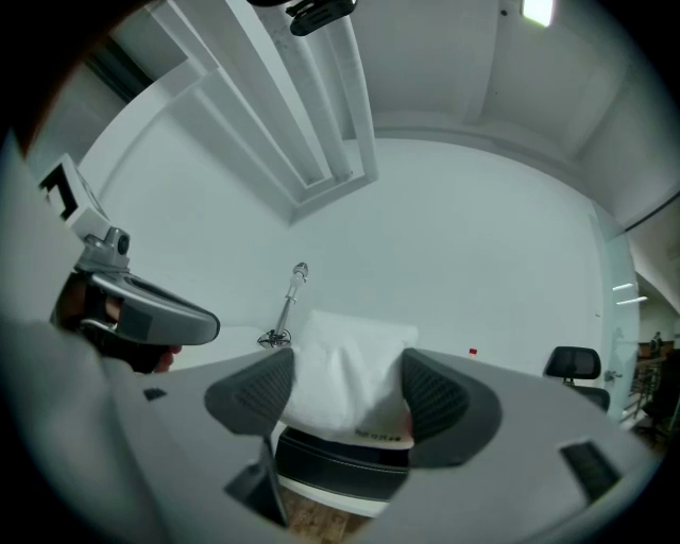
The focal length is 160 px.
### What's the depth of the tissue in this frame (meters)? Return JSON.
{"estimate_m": 0.084}

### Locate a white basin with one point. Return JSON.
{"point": null}

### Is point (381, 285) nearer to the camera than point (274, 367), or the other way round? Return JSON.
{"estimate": "point (274, 367)"}

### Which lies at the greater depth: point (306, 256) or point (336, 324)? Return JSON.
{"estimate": "point (306, 256)"}

